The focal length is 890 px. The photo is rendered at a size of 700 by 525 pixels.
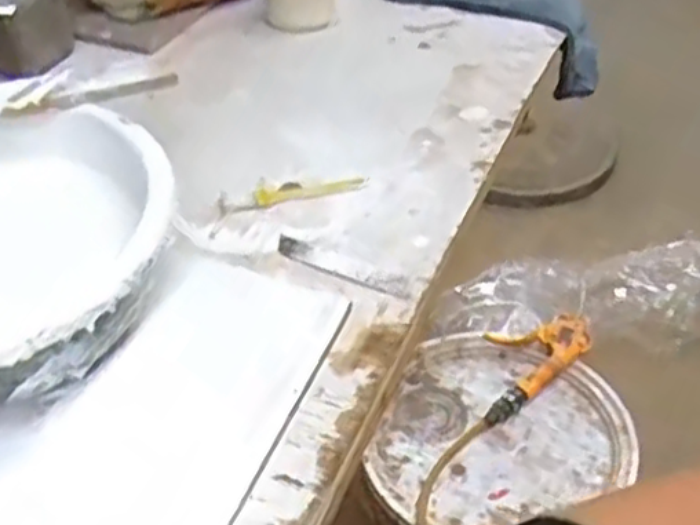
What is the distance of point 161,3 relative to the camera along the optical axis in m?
0.823

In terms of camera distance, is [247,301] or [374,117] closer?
[247,301]

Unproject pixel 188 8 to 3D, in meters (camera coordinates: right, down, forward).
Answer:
(-0.146, -0.230, 0.837)

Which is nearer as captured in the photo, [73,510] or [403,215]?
[73,510]

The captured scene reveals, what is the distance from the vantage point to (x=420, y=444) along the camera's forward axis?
957 millimetres

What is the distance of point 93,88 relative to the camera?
0.550m

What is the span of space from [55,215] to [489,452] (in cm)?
56.6

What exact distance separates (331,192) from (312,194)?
1.4 centimetres

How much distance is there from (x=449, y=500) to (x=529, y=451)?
10.8 cm

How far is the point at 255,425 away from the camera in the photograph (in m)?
0.477

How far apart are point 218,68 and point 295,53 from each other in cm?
7.0

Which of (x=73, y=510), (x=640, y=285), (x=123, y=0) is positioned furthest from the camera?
(x=640, y=285)

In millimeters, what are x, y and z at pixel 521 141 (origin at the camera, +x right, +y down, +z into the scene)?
(321, -225, 1654)

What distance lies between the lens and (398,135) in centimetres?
69.7

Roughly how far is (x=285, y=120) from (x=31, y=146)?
0.227 m

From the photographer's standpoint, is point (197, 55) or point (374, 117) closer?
point (374, 117)

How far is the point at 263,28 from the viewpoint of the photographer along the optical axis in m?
0.822

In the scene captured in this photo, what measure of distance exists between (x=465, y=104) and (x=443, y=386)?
39.6 centimetres

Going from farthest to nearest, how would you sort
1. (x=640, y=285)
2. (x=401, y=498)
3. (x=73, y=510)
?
(x=640, y=285) → (x=401, y=498) → (x=73, y=510)

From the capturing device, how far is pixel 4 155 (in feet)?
1.766

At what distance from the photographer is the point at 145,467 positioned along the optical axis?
46.4cm

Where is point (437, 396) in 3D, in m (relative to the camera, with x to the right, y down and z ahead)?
(0.101, 0.154, 1.011)

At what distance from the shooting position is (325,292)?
1.788 ft
